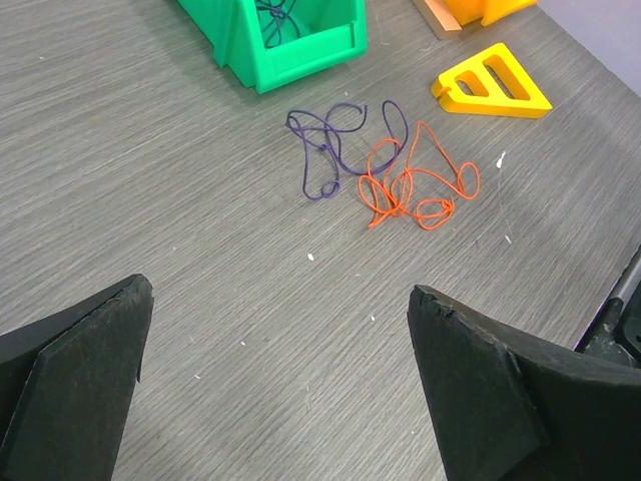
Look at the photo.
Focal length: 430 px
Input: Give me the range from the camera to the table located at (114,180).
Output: 290 millimetres
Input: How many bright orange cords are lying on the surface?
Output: There is one bright orange cord.
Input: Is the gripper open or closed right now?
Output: The gripper is open, with a wide gap between its two fingers.
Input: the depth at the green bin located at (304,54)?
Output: 350 millimetres
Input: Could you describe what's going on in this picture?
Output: A gray, wood-grained surface is seen from above, with two dark gripper fingers reaching in from the bottom. Toward the top are tangled cords in purple and orange, a green plastic bin with some dark cord in it, and a few yellow-orange pieces. Small white specks are scattered on the surface, and something black pokes in at the right edge.
